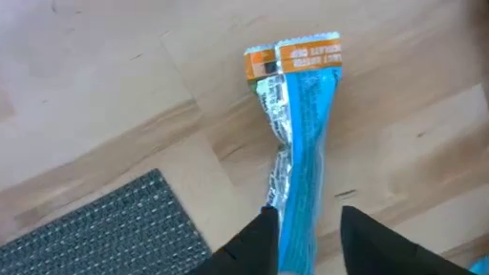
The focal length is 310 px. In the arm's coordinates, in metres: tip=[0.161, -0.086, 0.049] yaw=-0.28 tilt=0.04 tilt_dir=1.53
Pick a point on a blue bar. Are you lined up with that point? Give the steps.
Blue bar: at (298, 163)
Where the gripper would land: (311, 189)
Gap right in the image ≈ -0.006 m
Gap up in the image ≈ 0.013 m
Image right, in the arm's axes = (cos(yaw), sin(yaw)) = (cos(-0.28), sin(-0.28)) = (0.961, -0.276)
Image up, in the arm's axes = (-sin(yaw), cos(yaw)) = (0.276, 0.961)
Move = gap right × image right + gap up × image up = -0.006 × (0.961, -0.276) + 0.013 × (0.276, 0.961) = (-0.002, 0.014) m
Target = tip + move = (0.161, -0.086) + (-0.002, 0.014) = (0.159, -0.072) m
Length of the move = √((-0.002)² + 0.014²) = 0.014 m
Lined up (within 0.02 m)? 0.014 < 0.02, so yes
